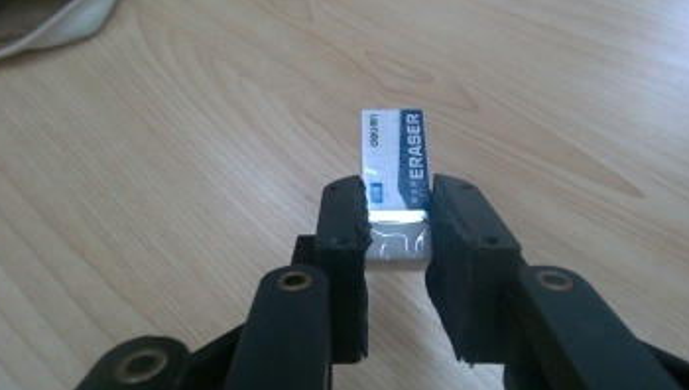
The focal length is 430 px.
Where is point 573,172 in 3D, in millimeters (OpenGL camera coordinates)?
(92, 9, -167)

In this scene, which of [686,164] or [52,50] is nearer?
[686,164]

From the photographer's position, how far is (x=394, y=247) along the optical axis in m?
0.088

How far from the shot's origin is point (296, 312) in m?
0.064

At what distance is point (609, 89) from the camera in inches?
7.30

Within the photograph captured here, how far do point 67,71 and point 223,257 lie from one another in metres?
0.138

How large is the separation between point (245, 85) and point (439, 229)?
0.148m

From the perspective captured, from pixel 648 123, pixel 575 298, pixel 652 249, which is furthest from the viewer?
pixel 648 123

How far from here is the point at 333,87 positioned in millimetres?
198

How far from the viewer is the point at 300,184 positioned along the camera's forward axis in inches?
6.87

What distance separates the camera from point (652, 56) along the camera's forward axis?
193mm

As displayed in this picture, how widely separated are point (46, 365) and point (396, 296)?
12.1 centimetres

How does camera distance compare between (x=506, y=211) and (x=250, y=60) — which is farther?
(x=250, y=60)

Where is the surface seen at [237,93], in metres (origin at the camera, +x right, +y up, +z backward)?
(-0.050, 0.048, -0.201)

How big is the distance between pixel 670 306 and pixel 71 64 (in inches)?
11.06

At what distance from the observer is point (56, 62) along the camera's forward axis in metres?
0.221

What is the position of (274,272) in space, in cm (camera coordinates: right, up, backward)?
(-1.2, -1.3, -7.2)

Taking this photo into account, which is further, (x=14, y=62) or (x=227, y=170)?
(x=14, y=62)

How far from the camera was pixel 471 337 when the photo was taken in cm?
7.7

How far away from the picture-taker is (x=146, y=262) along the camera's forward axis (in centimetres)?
16.3

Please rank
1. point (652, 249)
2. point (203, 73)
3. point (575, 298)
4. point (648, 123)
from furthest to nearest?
point (203, 73) > point (648, 123) > point (652, 249) > point (575, 298)

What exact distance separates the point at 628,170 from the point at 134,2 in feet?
0.858

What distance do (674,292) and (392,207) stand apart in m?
0.118
